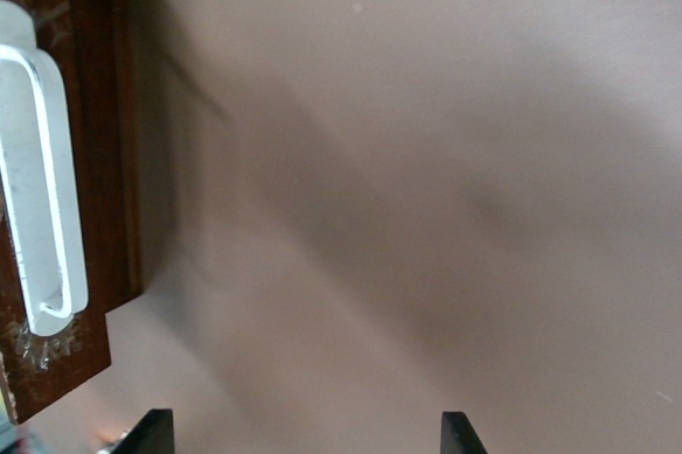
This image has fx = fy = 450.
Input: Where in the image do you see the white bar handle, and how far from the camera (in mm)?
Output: x=33, y=161, 291 mm
